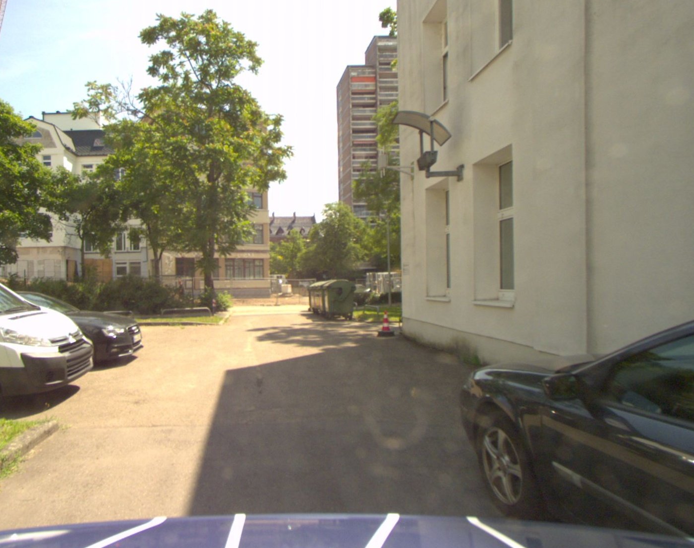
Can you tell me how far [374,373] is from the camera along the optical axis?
7680 mm

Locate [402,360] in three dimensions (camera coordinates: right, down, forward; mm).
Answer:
(902, 1629, 8907)

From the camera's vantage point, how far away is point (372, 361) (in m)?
8.70

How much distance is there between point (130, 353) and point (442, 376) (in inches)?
208

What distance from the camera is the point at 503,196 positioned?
26.5 feet

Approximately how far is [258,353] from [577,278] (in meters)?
6.08

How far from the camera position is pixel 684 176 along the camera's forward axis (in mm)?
4589

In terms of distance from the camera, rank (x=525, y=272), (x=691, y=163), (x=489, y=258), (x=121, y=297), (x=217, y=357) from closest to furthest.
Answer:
(x=691, y=163) → (x=525, y=272) → (x=489, y=258) → (x=217, y=357) → (x=121, y=297)

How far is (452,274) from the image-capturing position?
8792mm

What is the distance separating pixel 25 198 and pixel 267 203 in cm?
3487

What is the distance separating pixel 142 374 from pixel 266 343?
13.0ft

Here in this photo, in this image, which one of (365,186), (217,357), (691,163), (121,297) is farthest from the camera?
(365,186)

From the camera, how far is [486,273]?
26.5ft

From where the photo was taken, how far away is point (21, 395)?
4277mm

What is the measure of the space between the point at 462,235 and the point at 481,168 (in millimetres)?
1168

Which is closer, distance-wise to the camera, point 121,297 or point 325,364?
point 325,364

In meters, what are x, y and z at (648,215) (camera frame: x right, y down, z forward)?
(2.60, -0.51, 4.90)

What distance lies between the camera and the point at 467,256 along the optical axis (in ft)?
27.3

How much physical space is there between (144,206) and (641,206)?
20.4 m

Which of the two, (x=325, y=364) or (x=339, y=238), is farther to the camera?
(x=339, y=238)

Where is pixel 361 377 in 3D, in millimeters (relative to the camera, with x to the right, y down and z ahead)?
(130, 1654, 7365)

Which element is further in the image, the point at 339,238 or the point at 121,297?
the point at 339,238

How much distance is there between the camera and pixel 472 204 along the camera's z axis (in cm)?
820
